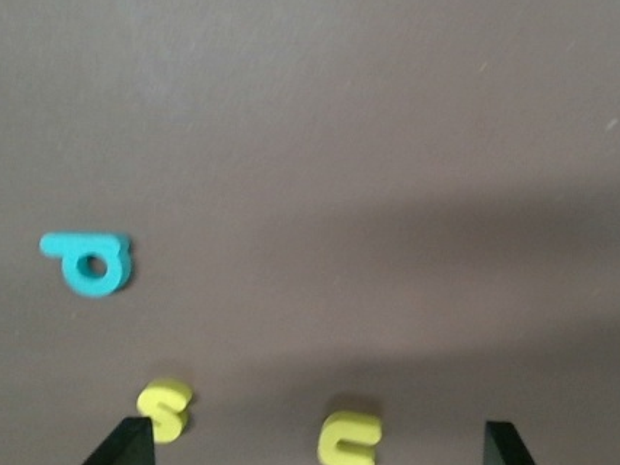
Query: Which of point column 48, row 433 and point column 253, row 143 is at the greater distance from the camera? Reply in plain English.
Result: Point column 48, row 433 is the farther one.
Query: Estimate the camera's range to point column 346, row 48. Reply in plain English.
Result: It's about 20.7 centimeters away.
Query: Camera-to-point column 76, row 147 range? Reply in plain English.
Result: 22.6 centimeters from the camera.
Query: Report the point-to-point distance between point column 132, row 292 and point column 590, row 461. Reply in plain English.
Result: That's roughly 20.4 centimeters.
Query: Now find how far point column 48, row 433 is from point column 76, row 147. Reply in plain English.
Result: approx 12.5 centimeters
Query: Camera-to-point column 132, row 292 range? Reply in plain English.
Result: Estimated at 23.5 centimeters.
